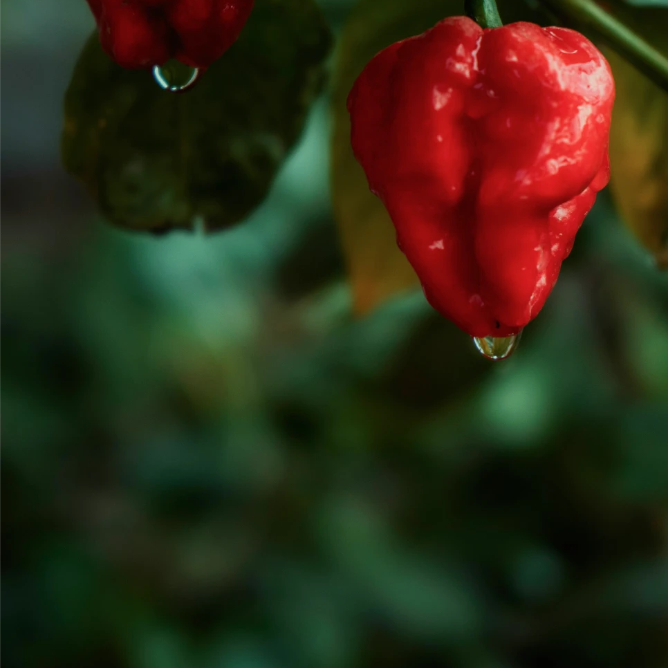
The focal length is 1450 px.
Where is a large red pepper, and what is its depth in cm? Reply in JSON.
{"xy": [486, 159], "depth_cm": 21.1}
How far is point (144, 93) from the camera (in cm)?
27.1
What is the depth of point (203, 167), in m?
0.281
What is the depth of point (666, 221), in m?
0.306
